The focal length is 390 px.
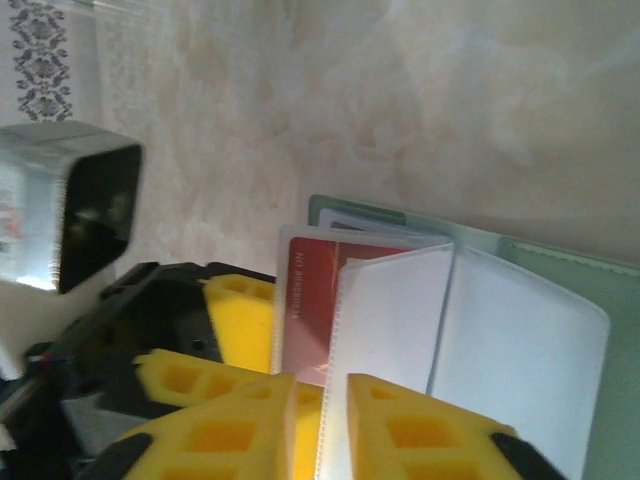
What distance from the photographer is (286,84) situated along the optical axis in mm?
228

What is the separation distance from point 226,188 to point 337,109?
132 millimetres

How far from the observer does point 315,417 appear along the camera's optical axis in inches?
4.40

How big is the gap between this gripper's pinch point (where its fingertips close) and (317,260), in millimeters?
56

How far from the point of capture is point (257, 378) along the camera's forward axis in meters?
0.12

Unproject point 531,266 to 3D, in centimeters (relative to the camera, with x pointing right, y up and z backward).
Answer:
(6.9, -0.7, -12.8)

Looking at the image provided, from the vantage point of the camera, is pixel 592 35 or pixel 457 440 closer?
pixel 457 440

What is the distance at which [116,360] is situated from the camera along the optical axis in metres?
0.12

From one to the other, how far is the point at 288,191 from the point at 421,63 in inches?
4.20

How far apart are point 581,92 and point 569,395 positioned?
88 millimetres

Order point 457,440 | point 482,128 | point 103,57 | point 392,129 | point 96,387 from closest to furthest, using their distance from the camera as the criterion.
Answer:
point 457,440, point 96,387, point 482,128, point 392,129, point 103,57

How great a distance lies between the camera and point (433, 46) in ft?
0.50

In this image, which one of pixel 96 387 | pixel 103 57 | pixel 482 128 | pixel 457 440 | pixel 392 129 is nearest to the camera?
pixel 457 440

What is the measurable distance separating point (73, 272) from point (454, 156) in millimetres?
134

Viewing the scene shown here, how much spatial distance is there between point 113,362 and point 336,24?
0.576ft

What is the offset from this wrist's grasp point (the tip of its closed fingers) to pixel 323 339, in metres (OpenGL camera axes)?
(0.001, 0.001, -0.048)

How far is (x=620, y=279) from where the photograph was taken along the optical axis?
10.7 centimetres

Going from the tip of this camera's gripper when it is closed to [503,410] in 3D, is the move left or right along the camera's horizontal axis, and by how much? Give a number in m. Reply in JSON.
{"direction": "right", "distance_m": 0.059}

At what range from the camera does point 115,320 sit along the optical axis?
134 mm

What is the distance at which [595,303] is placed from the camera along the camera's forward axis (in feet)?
0.37

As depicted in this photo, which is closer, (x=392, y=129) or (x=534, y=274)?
(x=534, y=274)

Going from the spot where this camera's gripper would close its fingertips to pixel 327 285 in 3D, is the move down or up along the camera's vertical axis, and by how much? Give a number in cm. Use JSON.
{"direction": "up", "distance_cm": 2.1}

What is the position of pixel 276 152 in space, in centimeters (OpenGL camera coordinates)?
(-2.7, 5.6, -24.1)

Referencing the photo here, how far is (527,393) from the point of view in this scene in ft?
0.40

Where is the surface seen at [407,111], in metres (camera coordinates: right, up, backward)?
(0.036, 0.055, -0.163)

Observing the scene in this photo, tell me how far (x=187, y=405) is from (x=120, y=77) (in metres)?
0.54

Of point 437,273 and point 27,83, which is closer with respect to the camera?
point 437,273
